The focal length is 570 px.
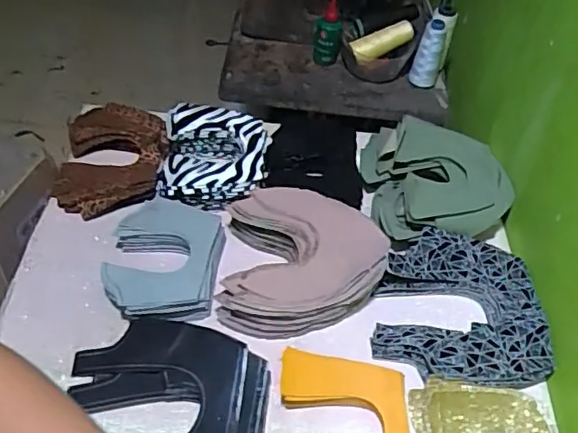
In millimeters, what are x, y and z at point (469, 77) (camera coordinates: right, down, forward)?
(320, -246, 1005)

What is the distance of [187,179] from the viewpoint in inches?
27.93

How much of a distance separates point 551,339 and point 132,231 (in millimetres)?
488

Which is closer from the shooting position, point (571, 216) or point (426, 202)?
point (571, 216)

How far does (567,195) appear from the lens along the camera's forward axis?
615 mm

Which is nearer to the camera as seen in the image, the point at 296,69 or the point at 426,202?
the point at 426,202

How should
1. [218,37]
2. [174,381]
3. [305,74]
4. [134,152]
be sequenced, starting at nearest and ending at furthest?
[174,381]
[134,152]
[305,74]
[218,37]

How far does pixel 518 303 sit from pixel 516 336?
0.166 ft

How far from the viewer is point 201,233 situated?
2.238ft

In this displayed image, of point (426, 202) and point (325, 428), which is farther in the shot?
point (426, 202)

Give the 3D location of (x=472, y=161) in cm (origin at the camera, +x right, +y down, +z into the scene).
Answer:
(24.3, -7.3, 75.3)

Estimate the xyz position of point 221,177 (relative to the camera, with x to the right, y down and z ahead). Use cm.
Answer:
(-8.6, -5.0, 72.0)

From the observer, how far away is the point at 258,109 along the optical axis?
0.923m

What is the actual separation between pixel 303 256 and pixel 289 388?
0.504ft

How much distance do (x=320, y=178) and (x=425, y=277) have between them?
0.205 metres

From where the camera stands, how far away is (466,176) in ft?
2.383

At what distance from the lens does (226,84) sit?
3.071ft

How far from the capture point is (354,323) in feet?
2.143

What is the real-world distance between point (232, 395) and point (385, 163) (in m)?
0.374

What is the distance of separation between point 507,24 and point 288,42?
0.364m

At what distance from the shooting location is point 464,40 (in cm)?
103.9

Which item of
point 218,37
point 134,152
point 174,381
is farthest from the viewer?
point 218,37

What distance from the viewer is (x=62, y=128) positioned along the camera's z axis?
6.031 feet
